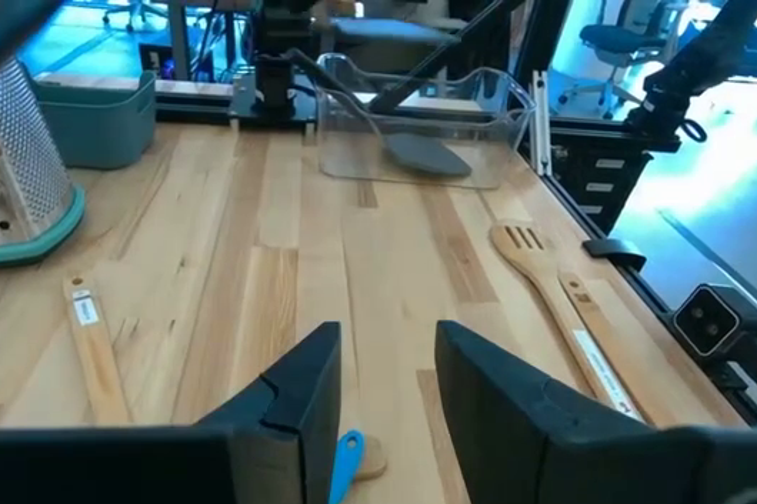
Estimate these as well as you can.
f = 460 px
Question: In pixel coordinates, is x of the blue handle seen at (349, 454) minus x of the wooden slotted spatula seen at (520, 243) negative or positive?
Answer: negative

Question: If the aim is to nudge the wooden slotted spatula seen at (520, 243) so it ends up nearer the blue handle seen at (349, 454), should the gripper contact the wooden slotted spatula seen at (520, 243) on its right or left side from the camera's perspective?
Answer: right

